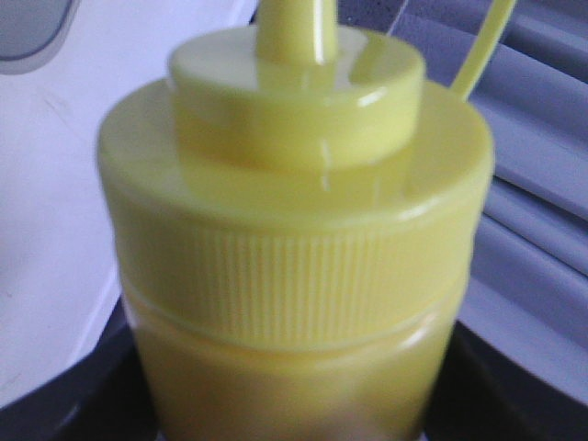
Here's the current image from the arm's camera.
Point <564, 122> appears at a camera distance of 32.3 in.
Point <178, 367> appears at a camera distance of 2.7 in.
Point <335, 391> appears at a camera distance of 2.6 in.
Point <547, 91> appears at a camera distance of 32.0 in.
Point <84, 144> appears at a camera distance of 9.8 in.
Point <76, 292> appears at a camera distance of 12.3 in.
